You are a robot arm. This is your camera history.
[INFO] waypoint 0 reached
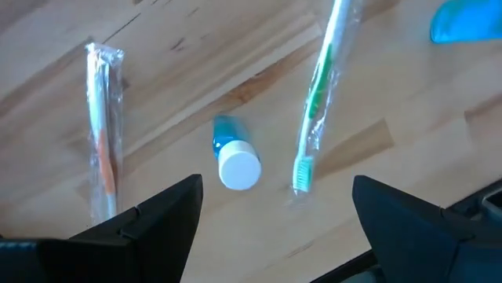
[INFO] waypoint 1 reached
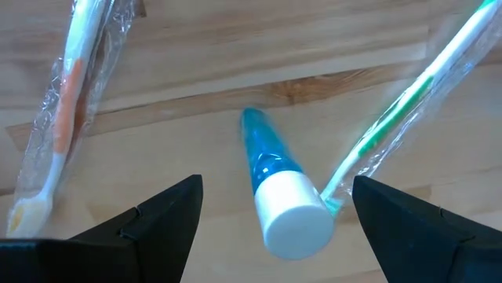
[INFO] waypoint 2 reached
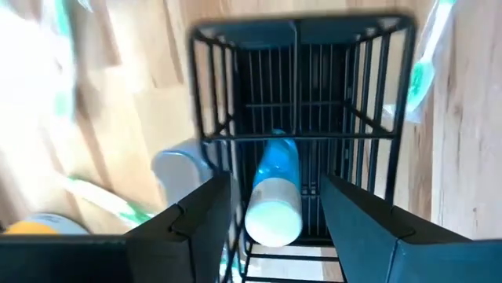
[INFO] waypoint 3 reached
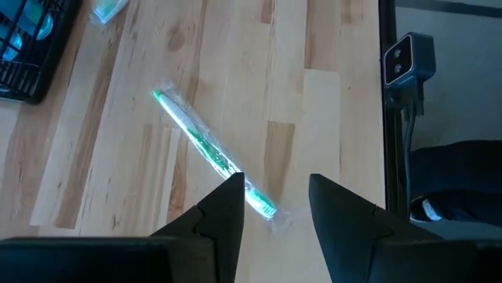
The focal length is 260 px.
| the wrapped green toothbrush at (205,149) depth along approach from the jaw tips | 15.0cm |
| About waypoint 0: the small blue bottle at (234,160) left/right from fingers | Left: 1.9cm |
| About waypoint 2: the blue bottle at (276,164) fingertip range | 2.2cm |
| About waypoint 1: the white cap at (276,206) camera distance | 7.7cm |
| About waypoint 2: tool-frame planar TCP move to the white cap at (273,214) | Left: 0.2cm; down: 0.5cm |
